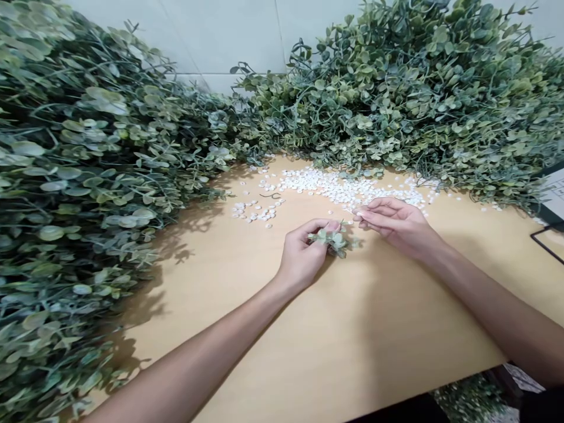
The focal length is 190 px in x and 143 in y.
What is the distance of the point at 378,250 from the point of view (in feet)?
0.891

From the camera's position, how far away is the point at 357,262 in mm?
267

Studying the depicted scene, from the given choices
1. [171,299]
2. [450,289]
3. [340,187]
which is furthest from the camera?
[340,187]

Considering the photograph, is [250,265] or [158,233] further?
[158,233]

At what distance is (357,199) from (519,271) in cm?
30.1

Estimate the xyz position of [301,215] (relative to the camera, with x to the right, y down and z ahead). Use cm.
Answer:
(3.5, 0.9, 33.6)

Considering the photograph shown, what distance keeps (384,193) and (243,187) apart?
0.895 feet

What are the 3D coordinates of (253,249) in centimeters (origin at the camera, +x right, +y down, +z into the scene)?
(-3.9, 7.5, 31.7)

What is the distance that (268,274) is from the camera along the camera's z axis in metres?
0.288

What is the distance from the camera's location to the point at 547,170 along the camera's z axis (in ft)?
0.662

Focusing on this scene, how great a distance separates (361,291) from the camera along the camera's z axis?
24.7 cm

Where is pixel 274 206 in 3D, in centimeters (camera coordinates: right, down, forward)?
(-1.0, -1.2, 35.9)

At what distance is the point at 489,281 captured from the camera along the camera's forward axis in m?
0.169

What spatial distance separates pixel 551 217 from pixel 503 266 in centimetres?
16.5

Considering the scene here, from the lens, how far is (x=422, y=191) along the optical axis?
1.044ft

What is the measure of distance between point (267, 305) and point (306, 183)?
0.874 feet

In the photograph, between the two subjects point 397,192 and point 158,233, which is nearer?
point 397,192

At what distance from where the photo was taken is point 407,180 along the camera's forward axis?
33.9cm

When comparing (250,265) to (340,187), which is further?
(340,187)

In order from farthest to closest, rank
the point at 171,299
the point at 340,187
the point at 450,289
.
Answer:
the point at 340,187 > the point at 171,299 > the point at 450,289

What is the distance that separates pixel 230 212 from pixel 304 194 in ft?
0.437

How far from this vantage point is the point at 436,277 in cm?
21.8

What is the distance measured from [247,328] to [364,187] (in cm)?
32.3
